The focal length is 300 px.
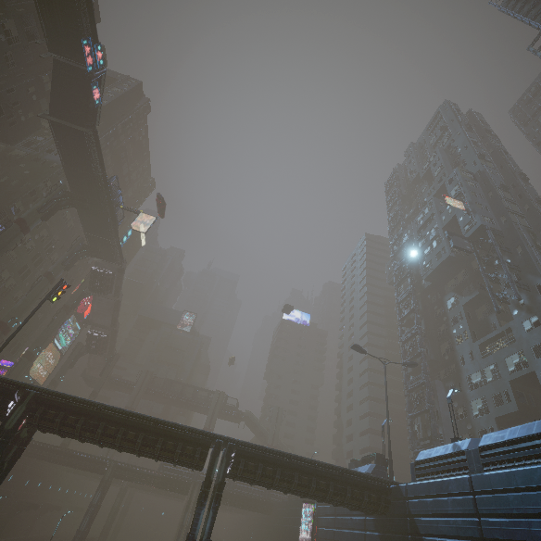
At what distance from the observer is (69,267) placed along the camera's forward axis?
4881cm

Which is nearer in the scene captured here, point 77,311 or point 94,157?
point 94,157

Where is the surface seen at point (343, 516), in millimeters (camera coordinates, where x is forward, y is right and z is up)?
(26877, 6845, -23072)

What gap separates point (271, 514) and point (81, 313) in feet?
188

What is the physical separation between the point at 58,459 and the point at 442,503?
5315cm

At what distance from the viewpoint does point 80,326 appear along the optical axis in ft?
231

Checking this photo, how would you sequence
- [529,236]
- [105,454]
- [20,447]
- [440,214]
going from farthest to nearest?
[105,454] > [440,214] > [529,236] > [20,447]

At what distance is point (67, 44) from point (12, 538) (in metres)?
72.2

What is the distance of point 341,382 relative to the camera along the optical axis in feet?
237

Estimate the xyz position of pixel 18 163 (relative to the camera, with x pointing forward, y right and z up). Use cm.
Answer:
(4737, -3855, 1634)

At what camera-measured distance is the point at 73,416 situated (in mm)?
20382

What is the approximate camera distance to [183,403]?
216 ft

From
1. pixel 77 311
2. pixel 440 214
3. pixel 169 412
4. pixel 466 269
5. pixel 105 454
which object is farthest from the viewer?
pixel 169 412

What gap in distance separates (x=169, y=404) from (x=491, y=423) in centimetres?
6192

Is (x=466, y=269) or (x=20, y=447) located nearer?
(x=20, y=447)

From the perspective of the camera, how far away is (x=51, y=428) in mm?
19840

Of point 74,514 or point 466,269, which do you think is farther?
point 74,514

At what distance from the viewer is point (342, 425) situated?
2523 inches

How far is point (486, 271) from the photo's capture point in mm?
39068

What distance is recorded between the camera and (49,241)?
53.2 metres

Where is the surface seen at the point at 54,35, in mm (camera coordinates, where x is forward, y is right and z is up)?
(31523, -21860, 23740)

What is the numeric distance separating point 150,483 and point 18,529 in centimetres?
2703

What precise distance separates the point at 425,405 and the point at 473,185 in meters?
33.3
